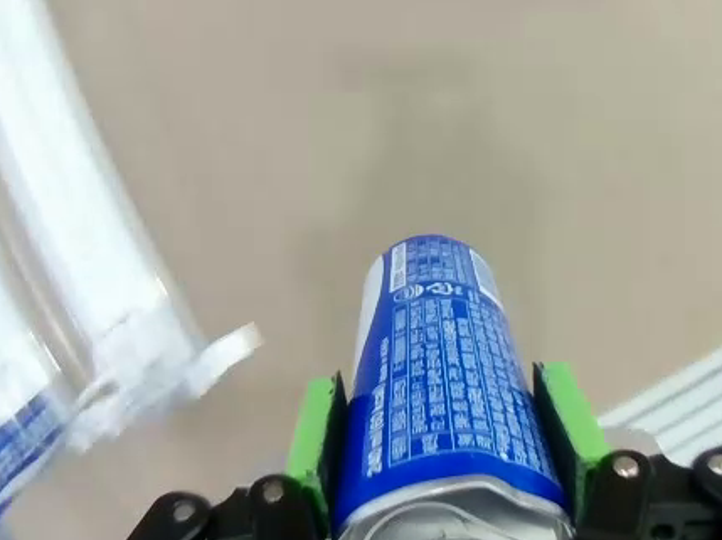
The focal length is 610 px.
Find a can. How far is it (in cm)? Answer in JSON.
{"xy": [451, 498], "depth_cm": 10.2}
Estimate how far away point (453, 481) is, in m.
0.102
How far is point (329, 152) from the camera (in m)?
0.369
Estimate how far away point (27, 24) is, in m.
0.334
